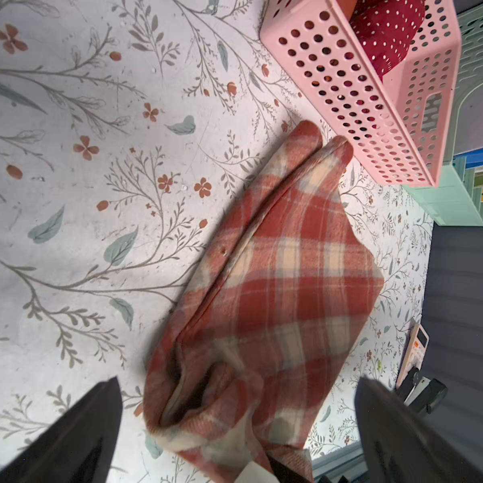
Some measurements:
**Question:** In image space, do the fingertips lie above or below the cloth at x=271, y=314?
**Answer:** below

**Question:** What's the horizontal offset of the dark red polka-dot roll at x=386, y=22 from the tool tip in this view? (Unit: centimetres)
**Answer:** 16.6 centimetres to the right

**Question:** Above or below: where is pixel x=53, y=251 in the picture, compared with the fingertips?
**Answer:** above

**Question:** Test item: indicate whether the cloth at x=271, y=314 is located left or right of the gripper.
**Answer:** right

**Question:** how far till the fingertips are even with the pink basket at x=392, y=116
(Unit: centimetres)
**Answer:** around 26.4 centimetres

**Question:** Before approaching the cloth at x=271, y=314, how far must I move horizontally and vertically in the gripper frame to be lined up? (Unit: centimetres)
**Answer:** 4.0 centimetres to the right and 10.8 centimetres down

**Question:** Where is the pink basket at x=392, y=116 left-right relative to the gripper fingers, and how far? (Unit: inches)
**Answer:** 6.9 inches to the right

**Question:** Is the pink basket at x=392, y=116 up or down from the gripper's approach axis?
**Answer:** up

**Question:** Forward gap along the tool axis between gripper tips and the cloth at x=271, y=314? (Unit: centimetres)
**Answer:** around 16.3 centimetres

